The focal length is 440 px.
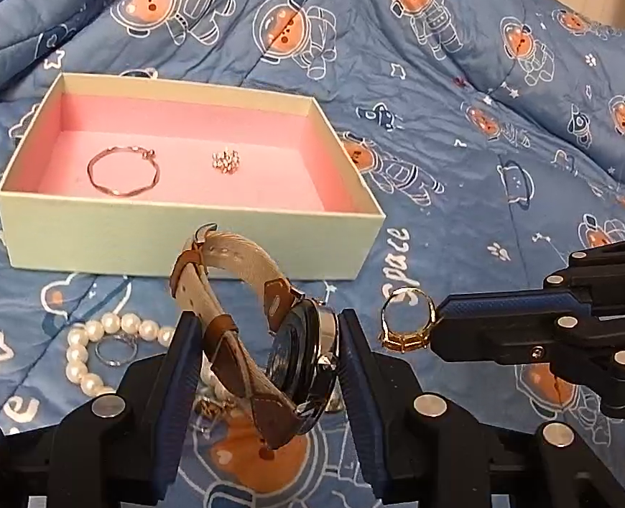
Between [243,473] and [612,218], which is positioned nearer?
[243,473]

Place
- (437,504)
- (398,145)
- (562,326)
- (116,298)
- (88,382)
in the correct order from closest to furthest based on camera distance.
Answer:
(437,504) → (562,326) → (88,382) → (116,298) → (398,145)

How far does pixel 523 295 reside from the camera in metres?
0.152

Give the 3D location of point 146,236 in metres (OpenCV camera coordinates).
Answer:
(-0.079, -0.007, 0.201)

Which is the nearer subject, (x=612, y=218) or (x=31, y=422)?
(x=31, y=422)

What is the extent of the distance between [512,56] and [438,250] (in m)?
0.400

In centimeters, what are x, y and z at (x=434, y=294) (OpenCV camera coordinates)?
(7.8, 2.7, 27.5)

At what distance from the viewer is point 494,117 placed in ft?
1.838

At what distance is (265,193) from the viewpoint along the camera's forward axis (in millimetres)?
305

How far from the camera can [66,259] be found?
0.647 feet

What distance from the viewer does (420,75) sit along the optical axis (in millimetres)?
530

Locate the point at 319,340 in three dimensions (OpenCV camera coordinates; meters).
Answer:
(0.002, 0.023, 0.115)

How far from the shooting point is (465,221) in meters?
0.354

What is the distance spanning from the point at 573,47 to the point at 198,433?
2.441 ft

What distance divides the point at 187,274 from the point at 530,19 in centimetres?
67.0

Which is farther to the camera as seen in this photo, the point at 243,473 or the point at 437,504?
the point at 243,473

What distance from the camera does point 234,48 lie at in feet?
1.287

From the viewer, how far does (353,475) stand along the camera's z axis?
0.563 feet

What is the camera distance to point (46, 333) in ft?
0.569

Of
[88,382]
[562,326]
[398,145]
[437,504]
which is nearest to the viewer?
[437,504]

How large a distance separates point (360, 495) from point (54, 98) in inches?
11.73

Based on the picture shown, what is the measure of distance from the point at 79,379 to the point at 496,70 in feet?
1.980

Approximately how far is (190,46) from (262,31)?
0.252 ft
